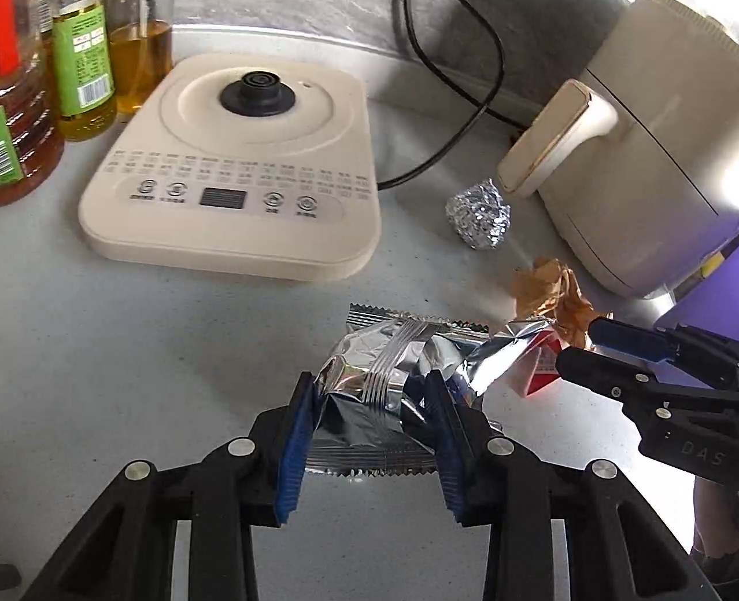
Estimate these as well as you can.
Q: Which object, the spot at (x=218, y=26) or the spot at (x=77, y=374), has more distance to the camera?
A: The spot at (x=218, y=26)
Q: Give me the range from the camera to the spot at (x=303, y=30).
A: 252 millimeters
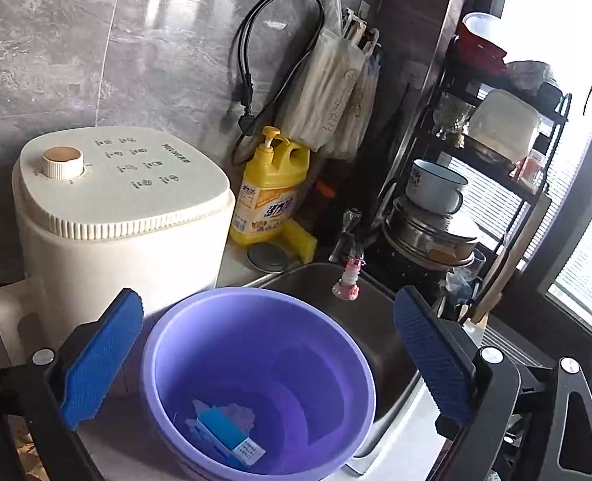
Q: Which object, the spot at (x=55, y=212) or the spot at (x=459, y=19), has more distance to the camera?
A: The spot at (x=459, y=19)
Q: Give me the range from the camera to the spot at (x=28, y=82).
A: 226 millimeters
